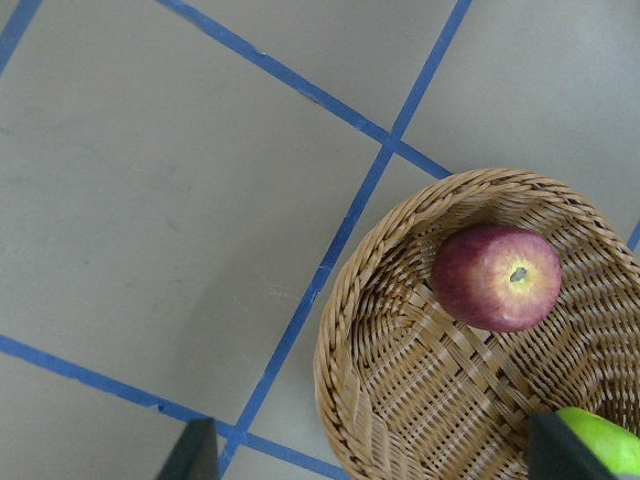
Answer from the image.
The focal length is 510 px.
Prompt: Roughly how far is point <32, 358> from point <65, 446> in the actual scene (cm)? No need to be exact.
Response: 6 cm or so.

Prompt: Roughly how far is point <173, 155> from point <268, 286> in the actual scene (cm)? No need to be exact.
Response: 11 cm or so.

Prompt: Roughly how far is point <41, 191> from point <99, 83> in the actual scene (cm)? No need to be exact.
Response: 7 cm or so.

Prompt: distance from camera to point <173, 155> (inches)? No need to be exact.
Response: About 13 in.

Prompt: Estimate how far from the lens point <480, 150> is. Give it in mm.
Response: That's 384 mm.

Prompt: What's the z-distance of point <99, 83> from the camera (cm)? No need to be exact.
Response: Somewhere near 32 cm.

